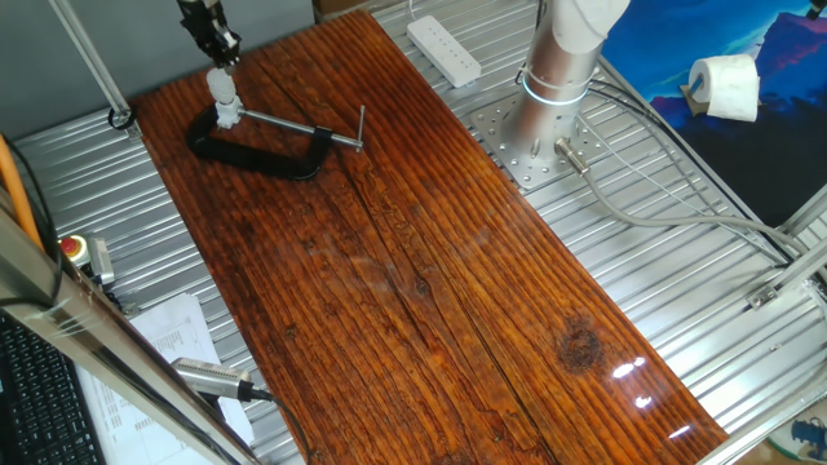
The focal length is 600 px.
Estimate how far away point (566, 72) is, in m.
1.04
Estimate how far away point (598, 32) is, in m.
0.96
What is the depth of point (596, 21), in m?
0.94
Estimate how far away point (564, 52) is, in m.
1.00
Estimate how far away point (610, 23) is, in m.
0.95
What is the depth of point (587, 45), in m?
0.98
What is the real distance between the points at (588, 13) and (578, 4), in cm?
2.7
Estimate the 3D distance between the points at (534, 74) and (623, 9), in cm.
19.8
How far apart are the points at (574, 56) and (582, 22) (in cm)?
7.5
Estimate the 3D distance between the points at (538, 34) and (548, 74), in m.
0.07
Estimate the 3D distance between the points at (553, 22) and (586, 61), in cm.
10.1
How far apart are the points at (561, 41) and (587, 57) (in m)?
0.06
